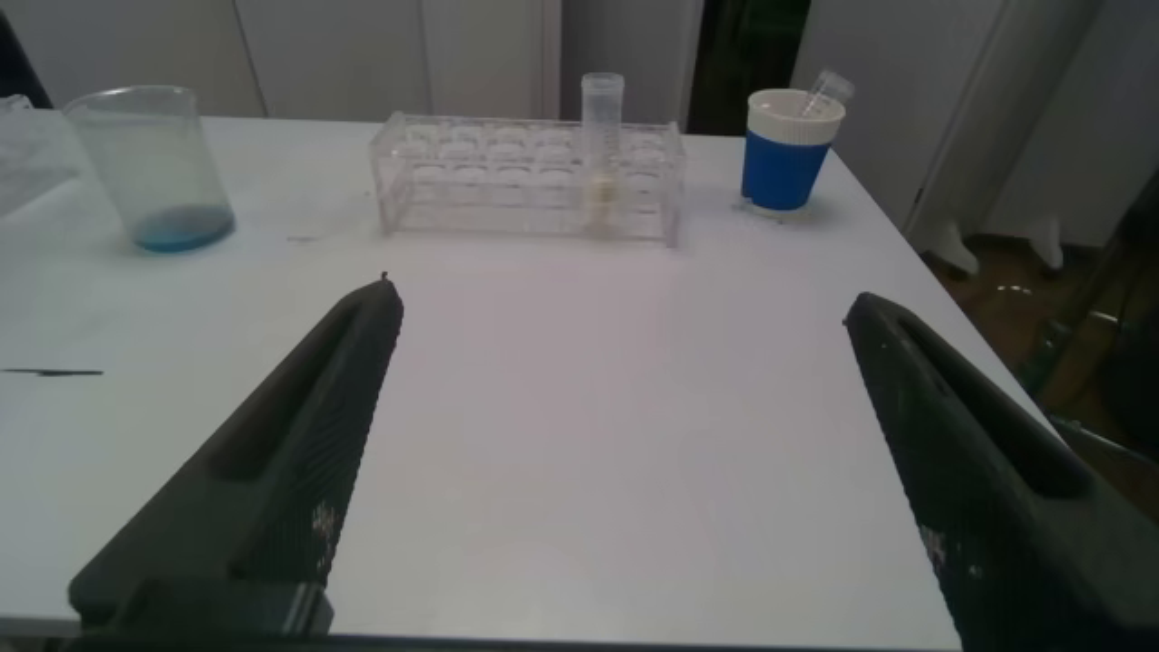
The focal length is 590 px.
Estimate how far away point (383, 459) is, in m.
0.307
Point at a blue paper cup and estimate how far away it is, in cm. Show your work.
Position in the image: (786, 142)
Edge pixels: (788, 211), (797, 91)
Apparent size = sqrt((797 - 788)^2 + (211 - 91)^2) = 120 px
True size ≈ 10.2 cm
Depth = focal length * true size / apparent size = 590 * 10.2 / 120 = 50.1 cm
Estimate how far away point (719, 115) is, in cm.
256.3
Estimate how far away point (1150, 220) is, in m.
0.858
